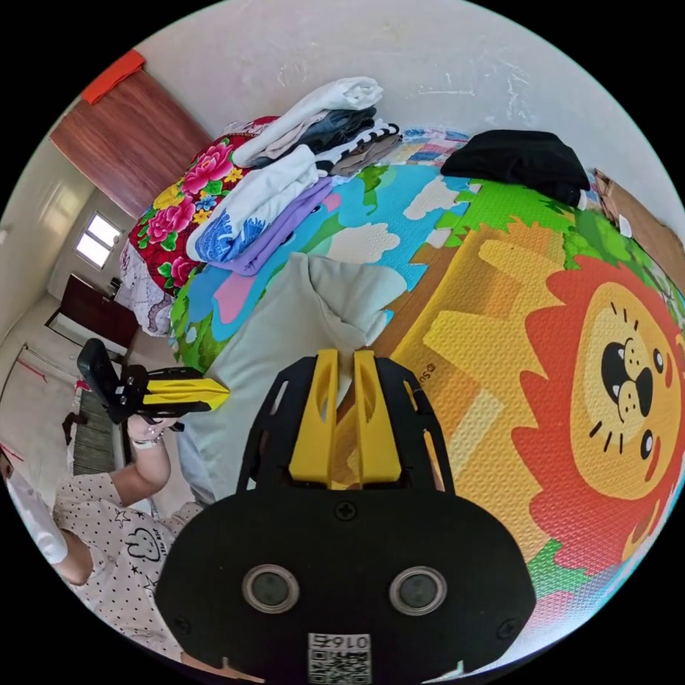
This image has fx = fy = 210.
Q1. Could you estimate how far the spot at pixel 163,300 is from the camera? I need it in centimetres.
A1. 67.1

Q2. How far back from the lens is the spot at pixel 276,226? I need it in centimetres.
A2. 47.2

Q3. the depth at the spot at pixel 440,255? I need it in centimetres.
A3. 28.5

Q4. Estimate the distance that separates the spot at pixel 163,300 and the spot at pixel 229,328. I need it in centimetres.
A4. 56.6

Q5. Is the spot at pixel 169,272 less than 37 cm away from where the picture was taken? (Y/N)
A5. N.

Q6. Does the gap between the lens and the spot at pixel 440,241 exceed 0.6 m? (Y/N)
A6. N.

